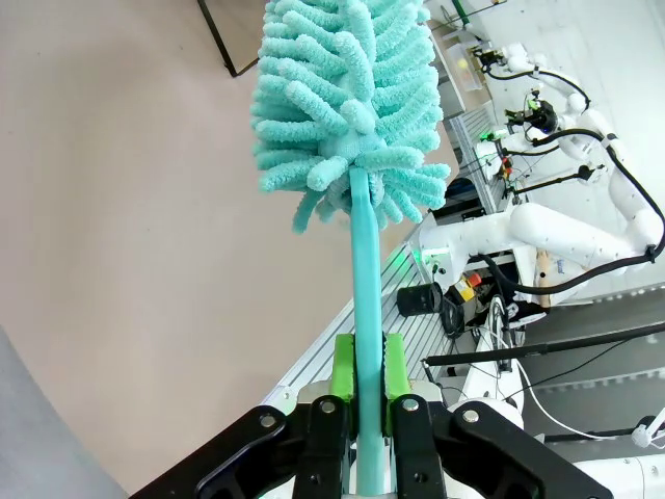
(1) Estimate how far from the lens the fluffy turquoise duster at (348,104) is. Use m. Round it.
Solution: 0.11
(2) Figure out whether the matching turquoise handle at (364,261) or the point at (85,211) is nearer the camera.
Solution: matching turquoise handle at (364,261)
(3) In terms of distance from the camera, does the point at (460,418) exceed the point at (541,278)?
Solution: nope
(4) Camera-to-point at (111,271) range? Use m. Round it.
Solution: 0.31
(5) In this image, which is closer: the point at (366,399) or the point at (188,444)?
Solution: point at (366,399)
(6) Between the matching turquoise handle at (364,261) and the fluffy turquoise duster at (348,104), what's the distance? Use m. Round it.
Solution: 0.05
(7) Give me the range from the camera to the point at (593,297). Use m. Round it.
Solution: 3.57
